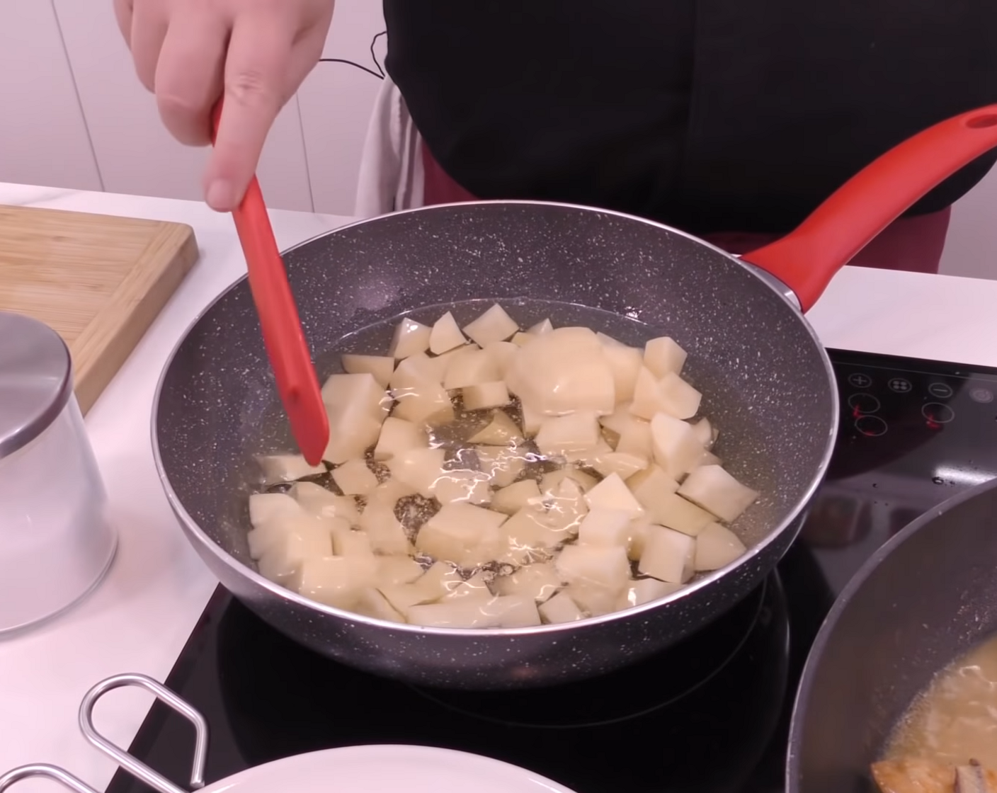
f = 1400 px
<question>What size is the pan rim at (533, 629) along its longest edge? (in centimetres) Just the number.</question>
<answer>24.8</answer>
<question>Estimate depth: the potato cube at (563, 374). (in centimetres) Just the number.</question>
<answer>66.3</answer>
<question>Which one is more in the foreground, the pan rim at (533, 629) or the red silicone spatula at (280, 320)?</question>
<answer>pan rim</answer>
